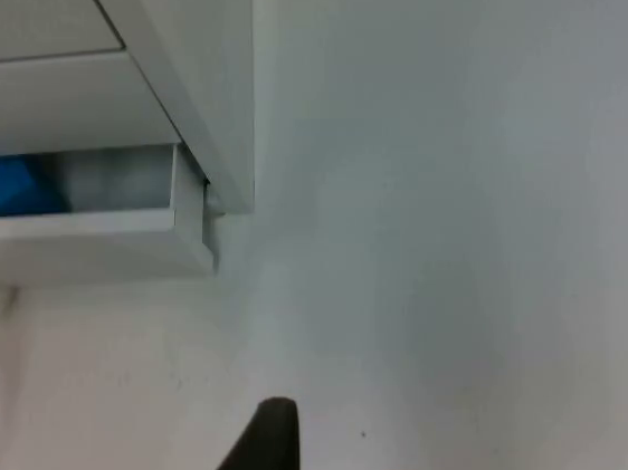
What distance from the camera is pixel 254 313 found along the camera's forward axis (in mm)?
416

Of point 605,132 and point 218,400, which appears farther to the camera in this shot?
point 605,132

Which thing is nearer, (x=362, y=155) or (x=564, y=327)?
(x=564, y=327)

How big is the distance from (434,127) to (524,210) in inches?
3.20

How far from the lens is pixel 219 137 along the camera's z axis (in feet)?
1.199

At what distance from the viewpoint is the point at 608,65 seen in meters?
0.455

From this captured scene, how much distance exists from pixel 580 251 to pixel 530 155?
0.071 m

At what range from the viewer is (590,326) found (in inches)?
15.36

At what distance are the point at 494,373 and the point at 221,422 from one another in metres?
0.159

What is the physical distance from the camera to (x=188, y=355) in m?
0.410

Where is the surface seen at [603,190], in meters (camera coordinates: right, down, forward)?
(0.179, -0.027, 0.422)

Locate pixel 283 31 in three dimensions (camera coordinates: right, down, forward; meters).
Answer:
(-0.022, -0.145, 0.496)

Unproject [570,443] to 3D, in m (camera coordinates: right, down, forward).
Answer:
(0.140, 0.114, 0.367)

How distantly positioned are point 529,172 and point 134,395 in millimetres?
279

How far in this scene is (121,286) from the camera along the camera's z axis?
43.3cm

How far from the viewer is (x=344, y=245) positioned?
427 mm

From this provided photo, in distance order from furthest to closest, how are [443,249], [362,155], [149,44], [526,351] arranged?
[362,155] > [443,249] > [526,351] > [149,44]

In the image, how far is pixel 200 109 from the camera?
33.0 cm

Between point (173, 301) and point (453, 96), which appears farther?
point (453, 96)

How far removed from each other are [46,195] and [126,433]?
5.75 inches

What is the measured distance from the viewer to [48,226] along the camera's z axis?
1.164 feet

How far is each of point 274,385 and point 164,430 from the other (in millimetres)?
68

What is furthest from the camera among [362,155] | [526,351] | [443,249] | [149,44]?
[362,155]
